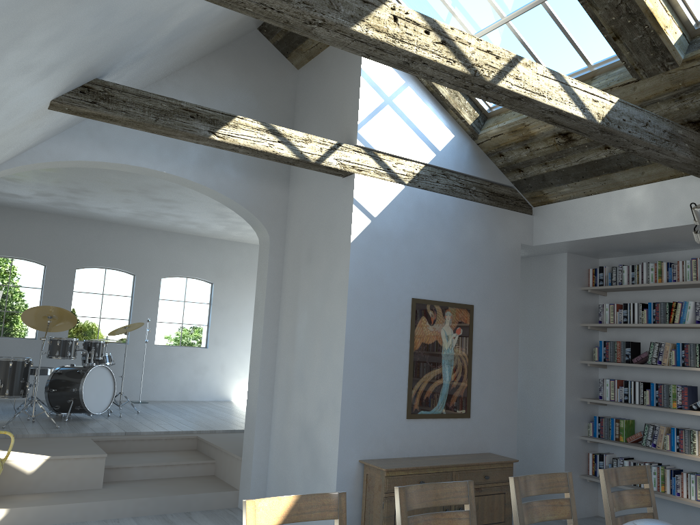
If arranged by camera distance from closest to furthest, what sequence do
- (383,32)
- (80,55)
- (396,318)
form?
(383,32)
(80,55)
(396,318)

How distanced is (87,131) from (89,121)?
9 centimetres

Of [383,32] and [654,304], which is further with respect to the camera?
[654,304]

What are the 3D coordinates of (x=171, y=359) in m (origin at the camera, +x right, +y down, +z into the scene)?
(-3.10, 1.70, 10.56)

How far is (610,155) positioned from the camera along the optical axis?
17.1 ft

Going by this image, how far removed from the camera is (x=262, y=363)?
19.5ft

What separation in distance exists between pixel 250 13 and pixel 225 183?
3.24m

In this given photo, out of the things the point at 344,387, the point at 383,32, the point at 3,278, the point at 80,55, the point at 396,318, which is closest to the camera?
the point at 383,32

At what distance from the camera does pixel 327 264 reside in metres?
5.38

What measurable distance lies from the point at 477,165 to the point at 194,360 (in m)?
6.83

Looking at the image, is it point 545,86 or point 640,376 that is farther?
point 640,376

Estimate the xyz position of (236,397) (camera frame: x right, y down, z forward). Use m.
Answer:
(-2.08, 2.48, 11.13)

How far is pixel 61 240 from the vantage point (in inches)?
386

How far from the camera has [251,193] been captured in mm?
6024

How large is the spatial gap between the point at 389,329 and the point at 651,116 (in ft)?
8.43

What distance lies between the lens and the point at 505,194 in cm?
615

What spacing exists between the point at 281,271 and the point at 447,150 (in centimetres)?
202

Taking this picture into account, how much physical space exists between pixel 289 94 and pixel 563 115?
11.1 feet

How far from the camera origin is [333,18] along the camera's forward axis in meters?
2.79

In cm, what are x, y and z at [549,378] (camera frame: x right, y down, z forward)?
(215, 125, 655)

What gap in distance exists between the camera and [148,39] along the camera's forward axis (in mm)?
3997

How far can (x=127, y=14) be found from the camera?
3.25 meters

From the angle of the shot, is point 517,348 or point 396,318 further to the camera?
point 517,348
